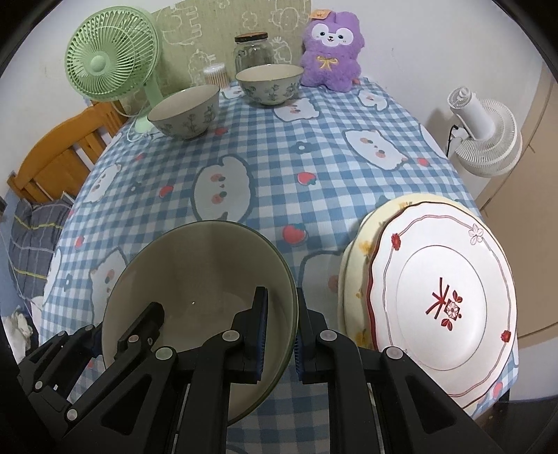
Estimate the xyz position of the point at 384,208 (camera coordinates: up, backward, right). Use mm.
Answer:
(27, -170, 93)

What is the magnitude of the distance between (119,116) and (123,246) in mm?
499

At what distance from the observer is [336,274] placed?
18.8 cm

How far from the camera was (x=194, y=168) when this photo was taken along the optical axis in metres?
0.276

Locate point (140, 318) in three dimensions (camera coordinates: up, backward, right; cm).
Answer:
(-5.1, -11.2, -8.9)

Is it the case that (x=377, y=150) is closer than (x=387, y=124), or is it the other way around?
(x=377, y=150)

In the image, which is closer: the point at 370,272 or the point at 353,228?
the point at 370,272

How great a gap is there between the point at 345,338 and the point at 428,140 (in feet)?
1.248

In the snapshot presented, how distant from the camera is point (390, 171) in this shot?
247 mm

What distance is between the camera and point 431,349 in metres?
0.122

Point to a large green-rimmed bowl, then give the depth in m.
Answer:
(206, 272), 0.147 m

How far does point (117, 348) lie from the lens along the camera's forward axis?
0.094 m

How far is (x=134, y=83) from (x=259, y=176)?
0.324 meters

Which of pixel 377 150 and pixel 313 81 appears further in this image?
pixel 313 81

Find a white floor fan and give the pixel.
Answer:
[485,140]

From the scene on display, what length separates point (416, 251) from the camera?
15.9 centimetres

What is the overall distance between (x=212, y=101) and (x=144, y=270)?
26.2cm

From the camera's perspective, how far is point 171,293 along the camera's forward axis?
143 mm

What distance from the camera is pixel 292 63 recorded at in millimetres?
412
